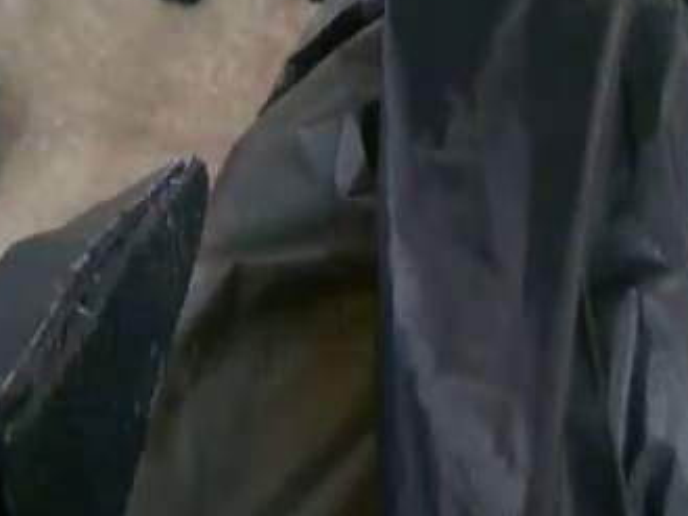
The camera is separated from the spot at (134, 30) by 56 cm.
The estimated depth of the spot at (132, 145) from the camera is 52 cm.
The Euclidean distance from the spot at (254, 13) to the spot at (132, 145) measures 13 cm.
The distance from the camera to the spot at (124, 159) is 52 cm.
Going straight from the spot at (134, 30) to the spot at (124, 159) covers 9 cm.
